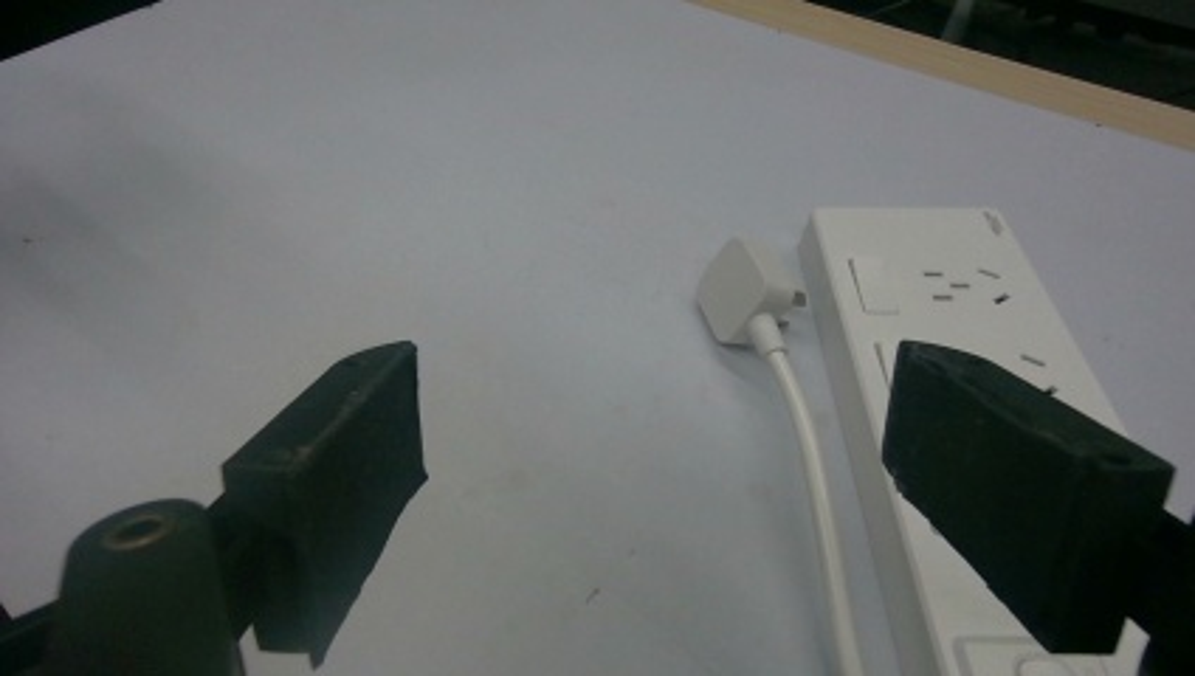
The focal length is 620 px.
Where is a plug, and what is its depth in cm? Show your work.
Location: (748, 288)
Edge pixels: (704, 316), (779, 265)
Apparent size = √((779 − 704)² + (316 − 265)²) = 91 px
Physical size ≈ 3.8 cm
Distance = focal length × physical size / apparent size = 620 × 3.8 / 91 = 25.9 cm
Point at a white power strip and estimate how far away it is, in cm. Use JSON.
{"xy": [920, 274], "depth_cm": 25.4}
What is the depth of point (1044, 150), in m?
0.34
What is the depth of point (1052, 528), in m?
0.07
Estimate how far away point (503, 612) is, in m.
0.20
